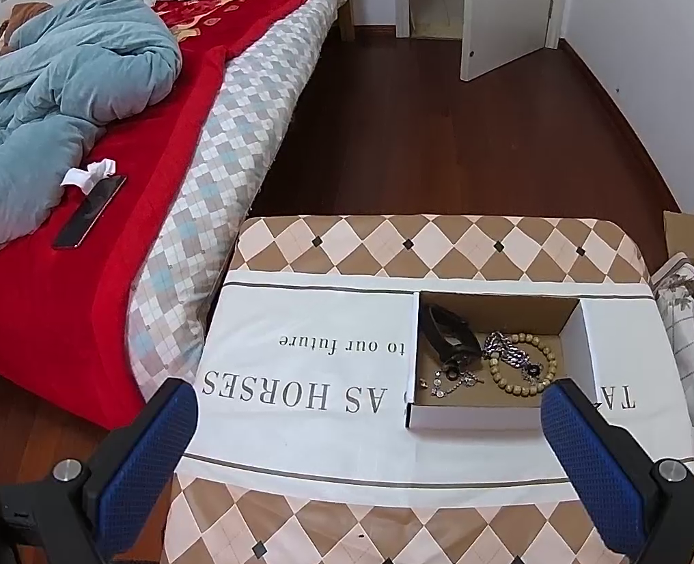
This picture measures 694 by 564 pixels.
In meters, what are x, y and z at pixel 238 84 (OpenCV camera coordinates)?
(-0.240, -0.426, 0.819)

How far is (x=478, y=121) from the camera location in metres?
1.487

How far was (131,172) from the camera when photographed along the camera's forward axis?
62.2 centimetres

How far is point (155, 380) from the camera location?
500mm

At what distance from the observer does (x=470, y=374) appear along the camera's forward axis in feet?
1.401

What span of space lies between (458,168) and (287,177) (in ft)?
1.872

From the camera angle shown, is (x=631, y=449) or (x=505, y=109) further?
(x=505, y=109)

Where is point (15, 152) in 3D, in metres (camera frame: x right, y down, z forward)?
(-0.575, -0.210, 0.527)

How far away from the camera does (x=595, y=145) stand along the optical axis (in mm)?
1373

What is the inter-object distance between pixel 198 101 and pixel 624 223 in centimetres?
126.4

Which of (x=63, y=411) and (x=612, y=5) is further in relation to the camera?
(x=612, y=5)

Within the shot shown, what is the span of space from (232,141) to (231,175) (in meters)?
0.089

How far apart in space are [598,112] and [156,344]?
6.203 feet

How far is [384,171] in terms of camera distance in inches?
52.74

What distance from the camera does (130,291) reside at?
49.0 centimetres

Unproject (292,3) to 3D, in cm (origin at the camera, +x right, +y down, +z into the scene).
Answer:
(-19.4, -91.6, 115.9)

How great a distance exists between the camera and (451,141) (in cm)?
141.9

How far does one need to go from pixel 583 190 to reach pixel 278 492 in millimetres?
1316

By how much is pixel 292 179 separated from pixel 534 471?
118.7cm

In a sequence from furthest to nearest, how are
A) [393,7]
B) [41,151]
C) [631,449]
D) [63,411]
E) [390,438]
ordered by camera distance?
[393,7] → [63,411] → [41,151] → [390,438] → [631,449]

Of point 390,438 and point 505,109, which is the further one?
point 505,109

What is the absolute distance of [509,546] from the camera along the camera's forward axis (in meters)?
0.316

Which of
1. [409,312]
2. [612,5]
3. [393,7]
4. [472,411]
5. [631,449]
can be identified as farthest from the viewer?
[393,7]
